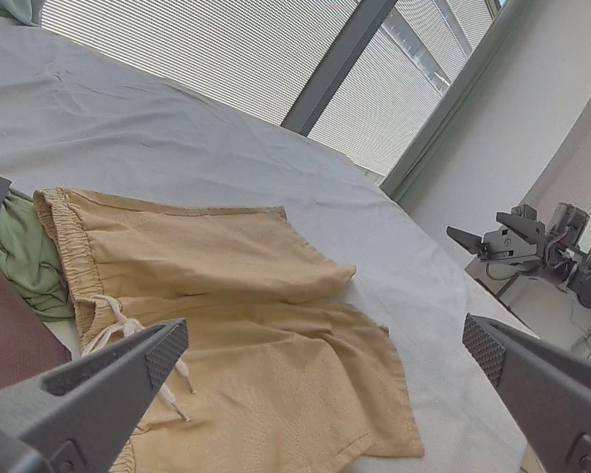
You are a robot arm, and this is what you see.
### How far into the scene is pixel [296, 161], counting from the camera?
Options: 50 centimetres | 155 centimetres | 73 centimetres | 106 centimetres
106 centimetres

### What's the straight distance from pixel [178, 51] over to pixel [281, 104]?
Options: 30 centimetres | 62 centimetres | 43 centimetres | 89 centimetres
62 centimetres

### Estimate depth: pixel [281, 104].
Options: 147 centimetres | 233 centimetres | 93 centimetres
147 centimetres

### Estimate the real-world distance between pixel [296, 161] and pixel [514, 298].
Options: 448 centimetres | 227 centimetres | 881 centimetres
227 centimetres

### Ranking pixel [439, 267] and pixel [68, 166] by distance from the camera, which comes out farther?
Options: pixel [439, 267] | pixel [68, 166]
pixel [439, 267]

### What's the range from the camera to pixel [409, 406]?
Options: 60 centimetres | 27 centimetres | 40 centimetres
40 centimetres

